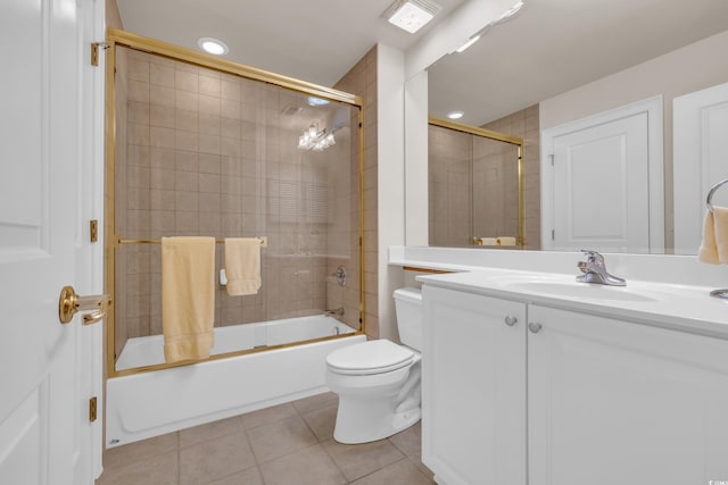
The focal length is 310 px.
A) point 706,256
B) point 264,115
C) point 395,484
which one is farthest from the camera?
point 264,115

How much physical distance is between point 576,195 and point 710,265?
503 mm

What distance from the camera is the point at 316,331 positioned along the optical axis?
2234mm

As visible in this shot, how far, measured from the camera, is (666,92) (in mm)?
1132

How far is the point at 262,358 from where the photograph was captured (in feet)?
6.14

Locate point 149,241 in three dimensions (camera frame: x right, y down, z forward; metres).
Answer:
(-1.20, -0.01, 1.74)

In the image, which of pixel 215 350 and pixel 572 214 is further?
pixel 215 350

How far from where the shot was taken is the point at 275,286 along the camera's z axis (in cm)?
215

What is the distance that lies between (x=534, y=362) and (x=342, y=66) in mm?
2402

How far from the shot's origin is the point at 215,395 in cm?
173

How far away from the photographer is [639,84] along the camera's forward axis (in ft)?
3.92

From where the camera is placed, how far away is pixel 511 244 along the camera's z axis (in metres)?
1.63

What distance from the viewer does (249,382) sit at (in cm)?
183

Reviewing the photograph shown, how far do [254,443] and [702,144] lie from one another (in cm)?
217

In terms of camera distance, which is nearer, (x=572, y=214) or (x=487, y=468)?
(x=487, y=468)

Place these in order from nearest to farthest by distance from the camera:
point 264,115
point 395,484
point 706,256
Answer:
point 706,256
point 395,484
point 264,115

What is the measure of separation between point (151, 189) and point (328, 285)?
1.29 m

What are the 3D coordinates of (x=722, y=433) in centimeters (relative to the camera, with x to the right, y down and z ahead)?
(67, 35, 58)

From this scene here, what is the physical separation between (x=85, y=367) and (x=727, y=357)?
1955 mm

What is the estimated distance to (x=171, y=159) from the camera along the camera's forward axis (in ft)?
6.45

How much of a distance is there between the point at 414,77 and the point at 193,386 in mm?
2365

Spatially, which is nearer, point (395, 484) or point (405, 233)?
point (395, 484)

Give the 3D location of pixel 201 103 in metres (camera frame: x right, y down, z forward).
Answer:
(-1.03, -0.89, 1.99)
